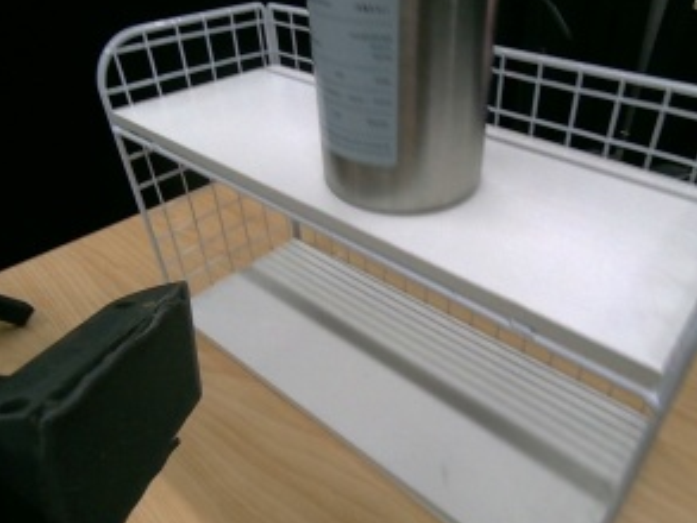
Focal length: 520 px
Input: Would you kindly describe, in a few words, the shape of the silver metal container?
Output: An upright cylinder
Input: More than 400 mm between the camera and the canister @ column 405, row 84?
Output: no
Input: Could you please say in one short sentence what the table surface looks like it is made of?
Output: The table surface looks like light brown wood.
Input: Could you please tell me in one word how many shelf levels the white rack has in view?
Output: Two
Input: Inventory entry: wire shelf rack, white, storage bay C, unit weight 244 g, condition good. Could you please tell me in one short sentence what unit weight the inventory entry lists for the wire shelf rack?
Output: The listed unit weight is 244 g.
